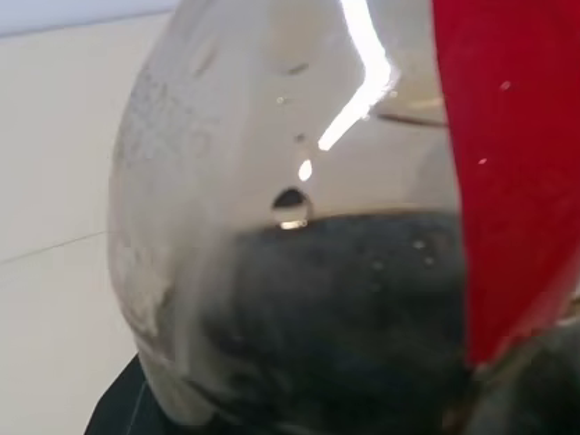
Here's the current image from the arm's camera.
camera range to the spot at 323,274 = 17.5 centimetres
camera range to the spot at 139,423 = 6.6 centimetres
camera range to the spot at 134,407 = 7.0 centimetres
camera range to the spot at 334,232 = 18.7 centimetres
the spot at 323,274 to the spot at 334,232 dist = 1.8 centimetres
